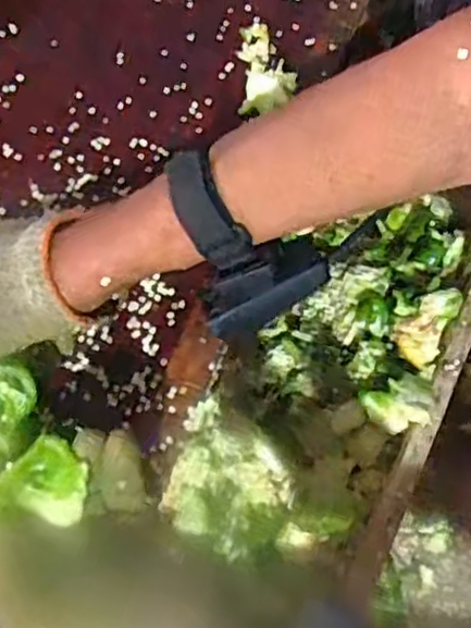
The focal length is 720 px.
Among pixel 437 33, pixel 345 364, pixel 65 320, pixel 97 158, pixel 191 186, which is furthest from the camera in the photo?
pixel 345 364

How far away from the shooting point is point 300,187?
32.7 centimetres

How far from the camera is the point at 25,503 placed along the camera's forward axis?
0.377 metres

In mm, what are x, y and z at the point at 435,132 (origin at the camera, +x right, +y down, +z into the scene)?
(86, -78, 299)

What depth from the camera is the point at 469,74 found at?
278 millimetres

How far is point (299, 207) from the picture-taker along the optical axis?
337mm

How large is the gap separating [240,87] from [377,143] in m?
0.228

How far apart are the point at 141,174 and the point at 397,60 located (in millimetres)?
237

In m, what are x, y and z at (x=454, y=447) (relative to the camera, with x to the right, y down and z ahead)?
(0.232, 0.142, 0.757)

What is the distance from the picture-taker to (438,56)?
11.18 inches

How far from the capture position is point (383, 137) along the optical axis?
0.302 meters

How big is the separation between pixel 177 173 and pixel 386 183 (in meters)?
0.099

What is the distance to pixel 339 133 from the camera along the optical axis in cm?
30.5

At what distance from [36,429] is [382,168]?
260mm

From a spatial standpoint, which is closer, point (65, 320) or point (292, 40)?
point (65, 320)

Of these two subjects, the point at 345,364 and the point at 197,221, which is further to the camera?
the point at 345,364

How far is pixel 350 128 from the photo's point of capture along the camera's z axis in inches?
11.91

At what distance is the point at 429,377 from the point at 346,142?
0.268m

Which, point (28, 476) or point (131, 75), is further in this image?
point (131, 75)

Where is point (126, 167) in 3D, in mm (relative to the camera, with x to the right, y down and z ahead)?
(-73, -100, 493)

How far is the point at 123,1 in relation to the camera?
0.526 m

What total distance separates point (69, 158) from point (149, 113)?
6.3 centimetres

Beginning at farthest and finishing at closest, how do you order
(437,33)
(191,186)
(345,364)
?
(345,364), (191,186), (437,33)
